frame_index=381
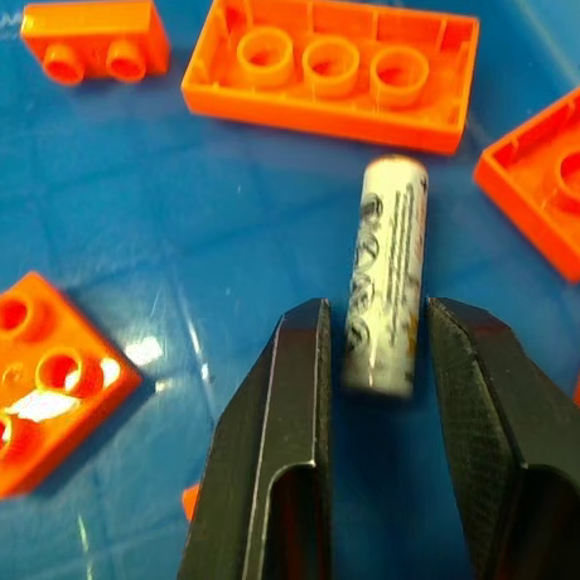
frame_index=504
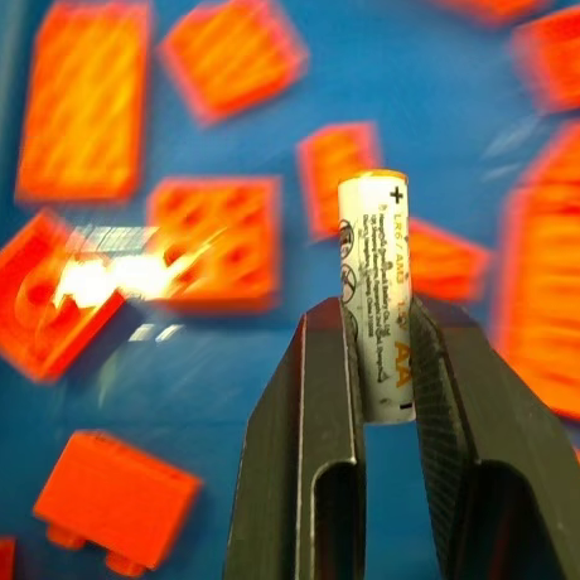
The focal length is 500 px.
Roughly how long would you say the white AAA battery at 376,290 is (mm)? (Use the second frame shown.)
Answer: 48 mm
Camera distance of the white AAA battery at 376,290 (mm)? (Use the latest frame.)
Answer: 93 mm
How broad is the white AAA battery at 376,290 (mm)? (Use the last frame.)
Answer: 13 mm
